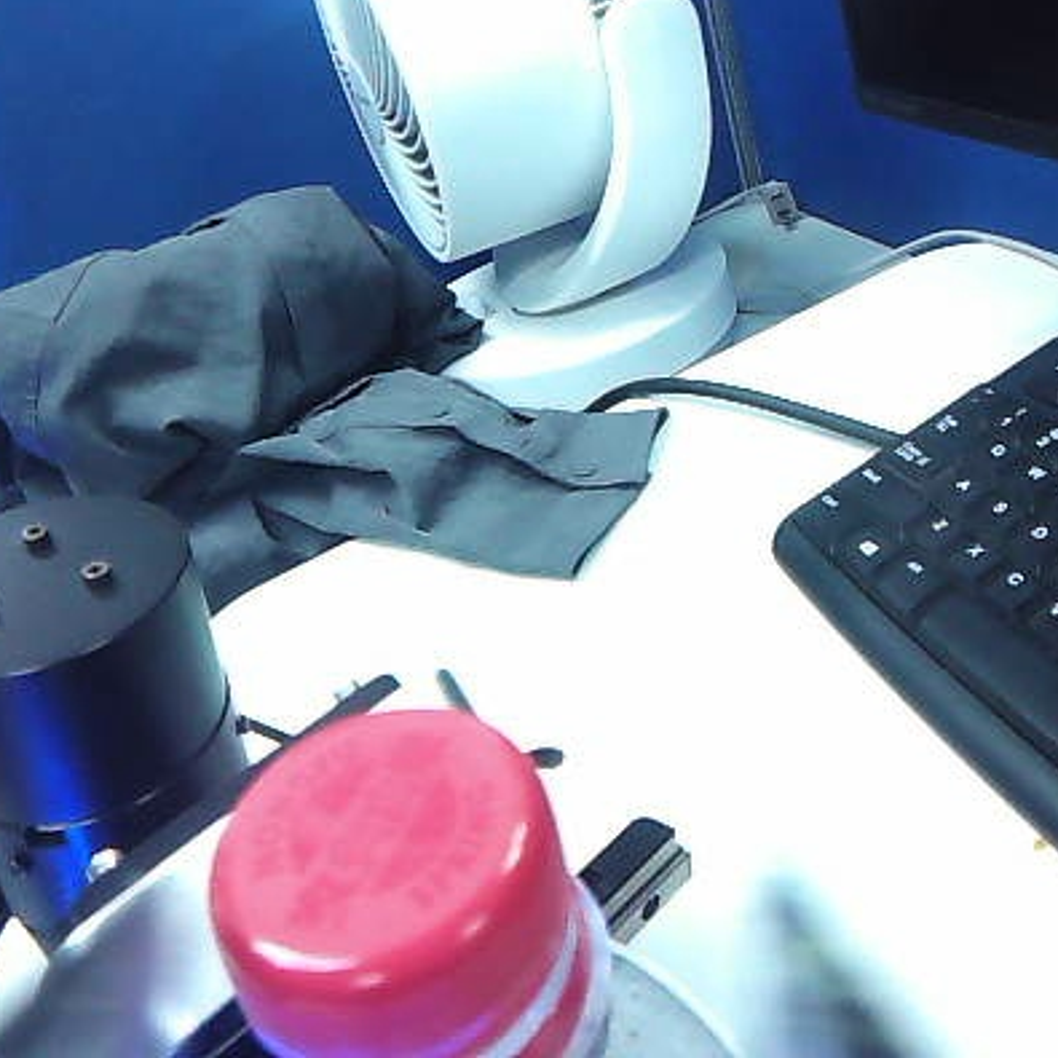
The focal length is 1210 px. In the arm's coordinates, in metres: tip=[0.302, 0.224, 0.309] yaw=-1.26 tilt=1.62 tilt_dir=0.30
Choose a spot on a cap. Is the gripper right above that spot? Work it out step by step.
Cap: pixel (395, 871)
Spot straight below the gripper: (514, 1004)
Error right in the picture: about -0.010 m
Error up in the picture: about 0.009 m
Picture right, in the arm's axes = (cos(yaw), sin(yaw)) = (cos(-1.26), sin(-1.26)) = (0.306, -0.952)
Picture up, in the arm's axes = (-sin(yaw), cos(yaw)) = (0.952, 0.306)
Move = error right * picture right + error up * picture up = -0.010 * (0.306, -0.952) + 0.009 * (0.952, 0.306) = (0.006, 0.012) m
Target = tip + move = (0.302, 0.224) + (0.006, 0.012) = (0.308, 0.236) m
Length of the move = sqrt(0.006^2 + 0.012^2) = 0.013 m
Lined up (within 0.02 m)? 0.013 < 0.02, so yes
